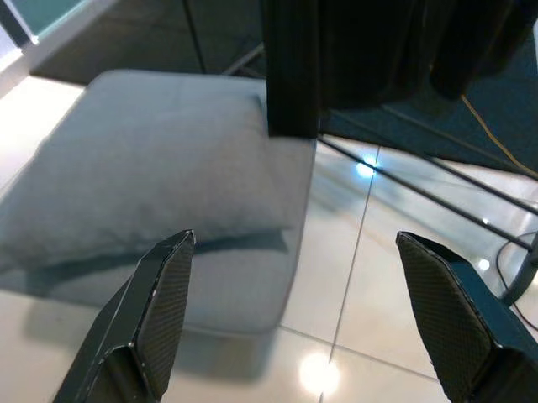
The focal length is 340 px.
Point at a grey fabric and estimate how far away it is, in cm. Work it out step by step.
Pixel: (118, 180)
Edges: (17, 180), (268, 141)
Apparent size = √((268 − 17)² + (180 − 141)²) = 254 px
Real size ≈ 36.4 cm
Depth = focal length × real size ÷ apparent size = 340 × 36.4 ÷ 254 = 48.7 cm
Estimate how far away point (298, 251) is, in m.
0.50
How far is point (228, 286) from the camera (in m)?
0.45
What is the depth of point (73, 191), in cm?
45.2
